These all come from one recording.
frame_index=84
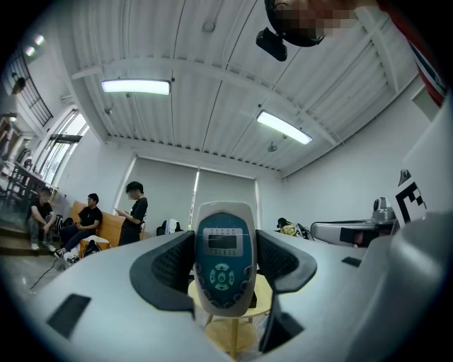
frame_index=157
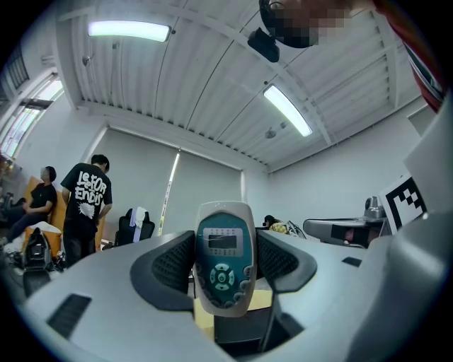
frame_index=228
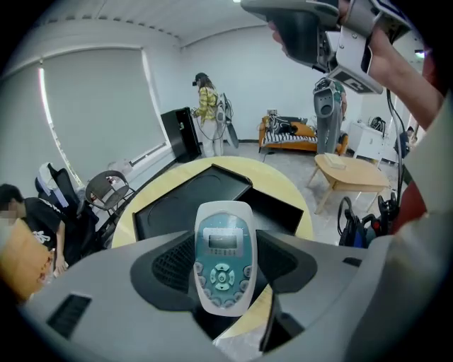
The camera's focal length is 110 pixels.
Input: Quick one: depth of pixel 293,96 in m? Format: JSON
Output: {"result_m": 1.69}
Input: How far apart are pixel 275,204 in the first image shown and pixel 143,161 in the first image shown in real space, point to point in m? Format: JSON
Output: {"result_m": 4.36}
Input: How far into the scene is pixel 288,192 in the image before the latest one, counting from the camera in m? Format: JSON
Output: {"result_m": 3.16}
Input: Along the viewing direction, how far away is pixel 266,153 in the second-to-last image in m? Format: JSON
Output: {"result_m": 2.81}
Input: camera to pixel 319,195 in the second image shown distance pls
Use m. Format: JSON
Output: {"result_m": 2.31}
